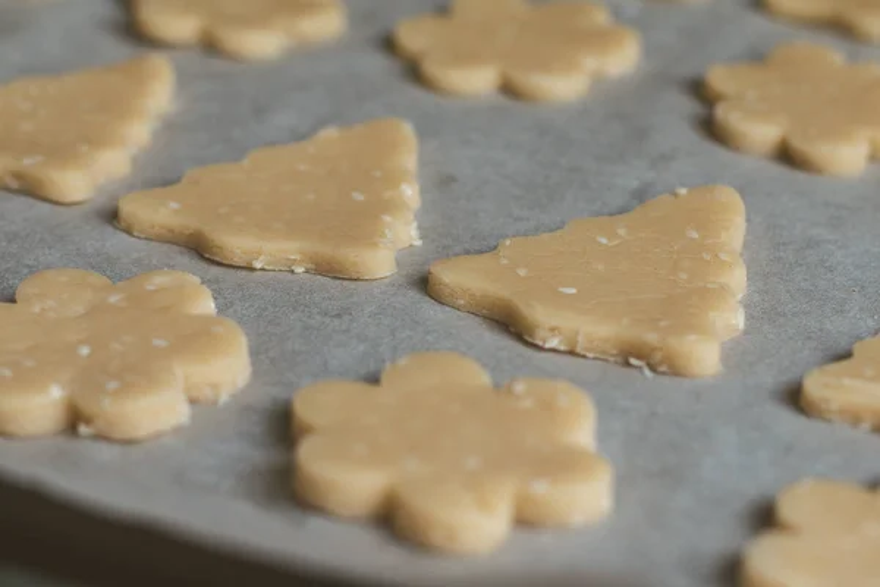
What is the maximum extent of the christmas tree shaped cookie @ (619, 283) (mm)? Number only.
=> 64
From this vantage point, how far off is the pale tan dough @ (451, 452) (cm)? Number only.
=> 37.1
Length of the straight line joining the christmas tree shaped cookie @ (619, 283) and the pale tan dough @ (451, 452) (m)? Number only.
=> 0.070
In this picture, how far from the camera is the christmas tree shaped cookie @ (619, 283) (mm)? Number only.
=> 424
